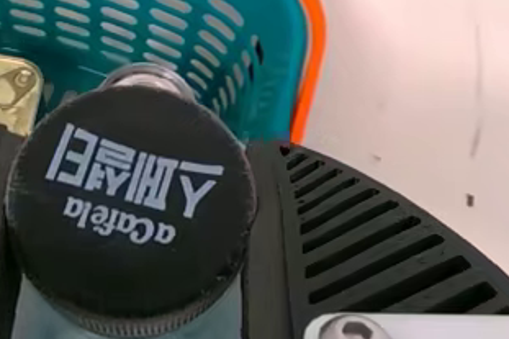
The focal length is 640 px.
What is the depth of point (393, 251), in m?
0.09
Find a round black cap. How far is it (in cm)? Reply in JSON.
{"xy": [131, 202], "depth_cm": 10.1}
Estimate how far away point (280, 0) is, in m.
0.32
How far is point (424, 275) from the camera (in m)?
0.09
